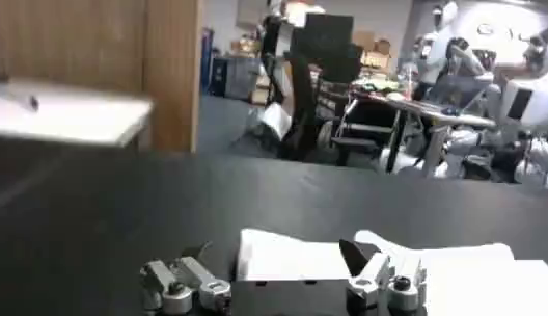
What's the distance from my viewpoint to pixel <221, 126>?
441.5 cm

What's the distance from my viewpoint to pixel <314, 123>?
168.2 cm

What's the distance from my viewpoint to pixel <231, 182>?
50.5 cm

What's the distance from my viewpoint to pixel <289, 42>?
329.1 cm

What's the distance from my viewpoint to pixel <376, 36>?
695.2 cm

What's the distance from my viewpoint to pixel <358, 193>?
53.5 cm

